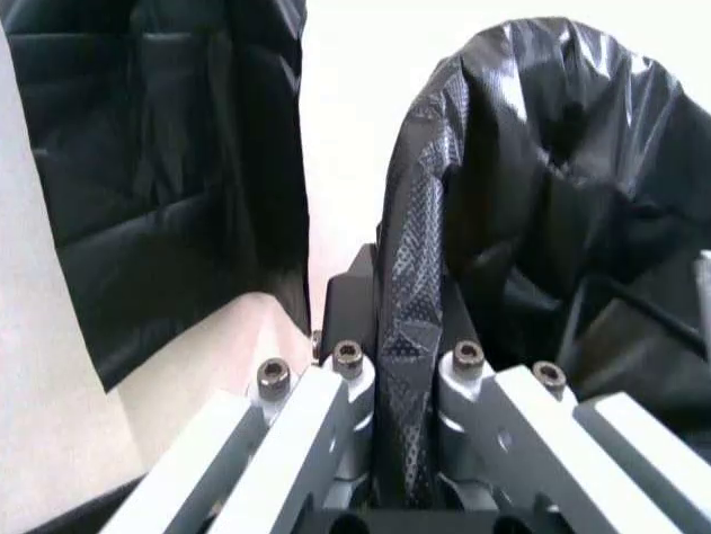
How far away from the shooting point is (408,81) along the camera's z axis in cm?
51.3

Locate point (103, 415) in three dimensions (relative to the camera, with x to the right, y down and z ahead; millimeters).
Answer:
(-294, 129, 419)

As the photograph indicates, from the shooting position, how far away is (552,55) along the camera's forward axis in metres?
0.142

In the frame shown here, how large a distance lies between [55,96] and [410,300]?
1.054ft

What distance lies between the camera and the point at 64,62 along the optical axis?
277 mm

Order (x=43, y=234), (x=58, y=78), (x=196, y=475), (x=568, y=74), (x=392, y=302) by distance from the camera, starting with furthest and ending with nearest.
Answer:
(x=43, y=234) → (x=58, y=78) → (x=568, y=74) → (x=392, y=302) → (x=196, y=475)

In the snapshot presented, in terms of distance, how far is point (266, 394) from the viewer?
88 millimetres

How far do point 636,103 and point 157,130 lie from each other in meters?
0.372

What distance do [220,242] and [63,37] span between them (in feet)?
0.650

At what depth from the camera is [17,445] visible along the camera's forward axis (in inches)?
14.76

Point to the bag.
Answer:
[536, 186]

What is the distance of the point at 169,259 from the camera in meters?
0.379

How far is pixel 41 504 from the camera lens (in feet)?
1.332

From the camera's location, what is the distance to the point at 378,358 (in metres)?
0.098

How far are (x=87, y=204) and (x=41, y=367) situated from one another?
0.158m

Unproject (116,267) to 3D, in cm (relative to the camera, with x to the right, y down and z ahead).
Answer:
(-22.4, 0.0, 33.7)

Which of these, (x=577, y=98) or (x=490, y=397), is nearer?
(x=490, y=397)

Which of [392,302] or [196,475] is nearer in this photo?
[196,475]
